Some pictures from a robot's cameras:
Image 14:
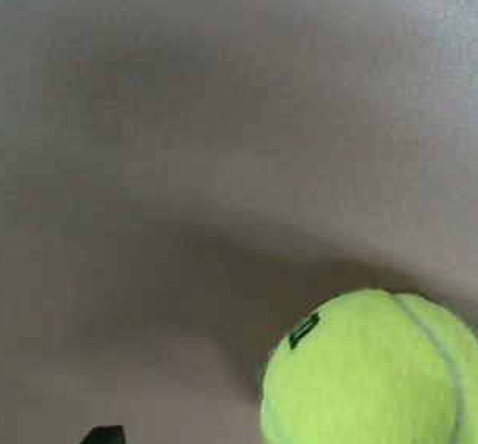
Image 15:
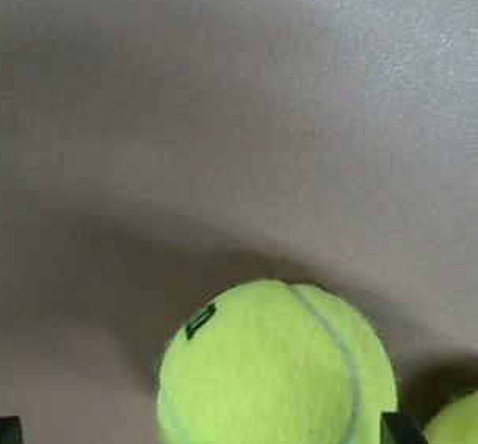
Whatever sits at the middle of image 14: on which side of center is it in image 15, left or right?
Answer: left
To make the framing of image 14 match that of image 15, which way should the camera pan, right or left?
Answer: right
